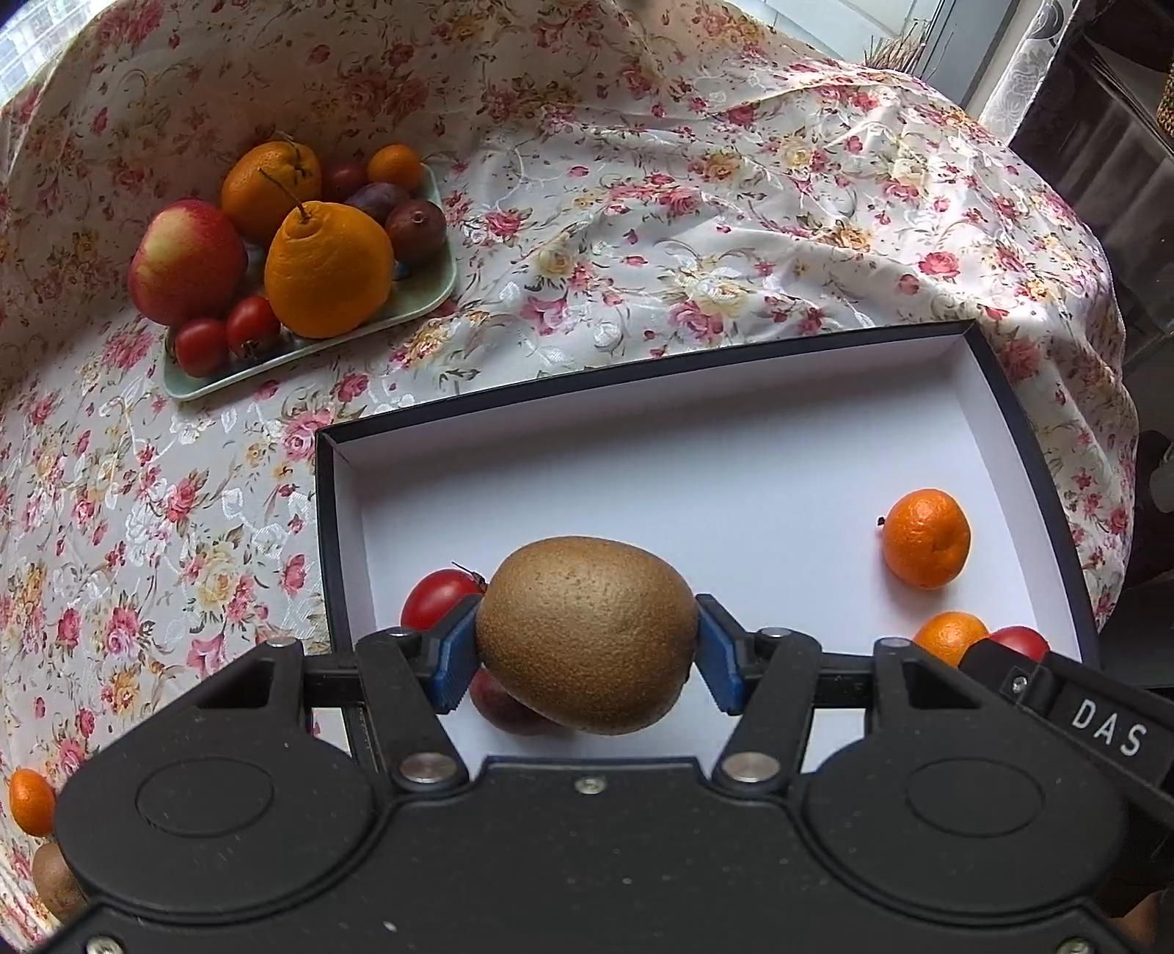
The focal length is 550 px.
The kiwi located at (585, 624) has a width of 2 inches.
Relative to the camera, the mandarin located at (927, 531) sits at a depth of 8 inches.
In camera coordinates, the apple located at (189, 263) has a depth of 8 inches.
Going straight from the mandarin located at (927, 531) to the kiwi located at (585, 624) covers 6 inches.
